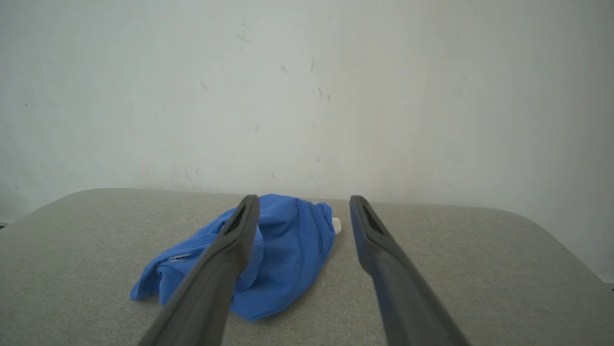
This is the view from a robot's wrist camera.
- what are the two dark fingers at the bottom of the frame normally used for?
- They're used to grip and pick up objects.
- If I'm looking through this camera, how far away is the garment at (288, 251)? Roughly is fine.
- 289 millimeters
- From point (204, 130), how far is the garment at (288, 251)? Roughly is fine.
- 473 millimeters
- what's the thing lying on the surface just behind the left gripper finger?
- Crumpled blue fabric item
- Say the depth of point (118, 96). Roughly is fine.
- 649 millimeters
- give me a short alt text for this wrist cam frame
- Gripper over crumpled blue fabric on grey surface
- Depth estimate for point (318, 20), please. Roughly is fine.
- 487 millimeters
